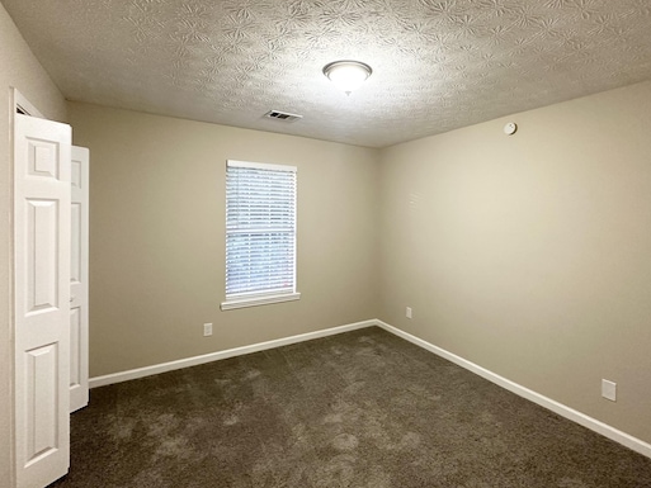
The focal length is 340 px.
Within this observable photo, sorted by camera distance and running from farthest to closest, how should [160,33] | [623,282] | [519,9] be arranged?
[623,282]
[160,33]
[519,9]

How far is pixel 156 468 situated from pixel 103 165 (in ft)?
7.94

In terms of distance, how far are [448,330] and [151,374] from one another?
2.99 m

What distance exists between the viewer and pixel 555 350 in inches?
104

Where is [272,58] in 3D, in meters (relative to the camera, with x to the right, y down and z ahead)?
(-0.30, -1.09, 1.95)

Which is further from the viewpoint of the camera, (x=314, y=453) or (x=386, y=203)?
(x=386, y=203)

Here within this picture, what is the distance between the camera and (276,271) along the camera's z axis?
13.4ft

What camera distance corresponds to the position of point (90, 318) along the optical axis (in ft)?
10.6

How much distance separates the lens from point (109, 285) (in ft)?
10.7

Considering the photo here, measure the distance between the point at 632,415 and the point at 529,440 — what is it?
70 centimetres

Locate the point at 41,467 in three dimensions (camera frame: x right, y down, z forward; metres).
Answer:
(-1.52, 1.19, 2.08)

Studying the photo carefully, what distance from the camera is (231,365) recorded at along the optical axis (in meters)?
3.63

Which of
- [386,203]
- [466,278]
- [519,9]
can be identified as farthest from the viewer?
[386,203]

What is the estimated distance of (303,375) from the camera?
3.36 meters

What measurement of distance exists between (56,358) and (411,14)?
8.54 ft

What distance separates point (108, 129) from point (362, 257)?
3069 millimetres

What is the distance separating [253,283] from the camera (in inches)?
156

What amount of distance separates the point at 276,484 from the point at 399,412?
1083mm

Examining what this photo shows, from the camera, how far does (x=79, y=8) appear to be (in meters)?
1.56

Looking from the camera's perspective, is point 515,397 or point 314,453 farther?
point 515,397

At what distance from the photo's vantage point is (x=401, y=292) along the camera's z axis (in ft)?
14.2

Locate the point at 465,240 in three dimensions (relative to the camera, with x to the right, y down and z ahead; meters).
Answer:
(1.46, -0.05, 3.39)

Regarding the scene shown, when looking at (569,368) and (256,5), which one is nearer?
(256,5)
